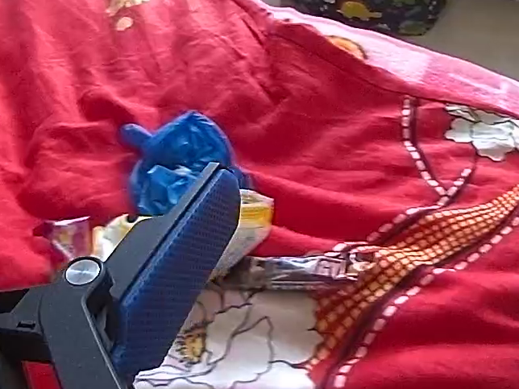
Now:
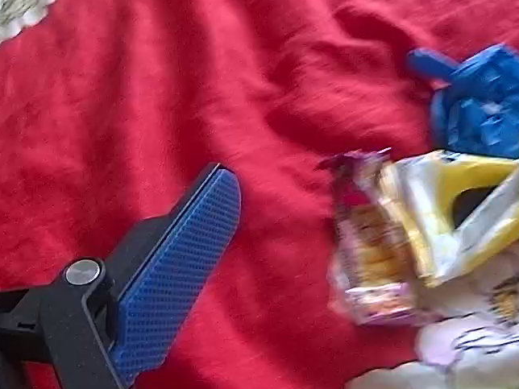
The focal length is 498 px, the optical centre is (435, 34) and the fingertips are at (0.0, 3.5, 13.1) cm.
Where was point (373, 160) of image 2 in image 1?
[72, 227]
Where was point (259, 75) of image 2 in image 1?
[16, 161]
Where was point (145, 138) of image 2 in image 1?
out of view
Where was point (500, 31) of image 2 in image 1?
[215, 94]
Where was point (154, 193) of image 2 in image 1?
out of view
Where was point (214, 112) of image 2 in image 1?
out of view
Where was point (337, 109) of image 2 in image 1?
[64, 184]
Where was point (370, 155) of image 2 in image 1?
[69, 223]
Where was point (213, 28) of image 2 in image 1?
out of view
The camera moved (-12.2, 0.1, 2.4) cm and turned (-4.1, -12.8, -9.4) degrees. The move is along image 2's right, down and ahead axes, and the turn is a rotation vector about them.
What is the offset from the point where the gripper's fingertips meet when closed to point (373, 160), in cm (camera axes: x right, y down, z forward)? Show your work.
In image 1: (72, 227)
Lens distortion: too large to triangulate
Depth ≈ 20.2 cm
Right of the camera ≈ -2.6 cm
Down from the camera ≈ 5.3 cm
Offset = (right, down, depth) - fingertips = (-2.6, 5.3, 20.2) - (0.0, 3.5, 13.1) = (-2.6, 1.8, 7.1) cm
If I closed now, would that point be between the fingertips? no
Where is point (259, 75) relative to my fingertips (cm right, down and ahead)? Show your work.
In image 1: (16, 161)
Lens distortion: too large to triangulate
Depth ≈ 25.9 cm
Right of the camera ≈ -9.6 cm
Down from the camera ≈ 2.2 cm
Offset = (right, down, depth) - fingertips = (-9.6, 2.2, 25.9) - (0.0, 3.5, 13.1) = (-9.6, -1.3, 12.8) cm
If I closed now, would that point be between the fingertips? no
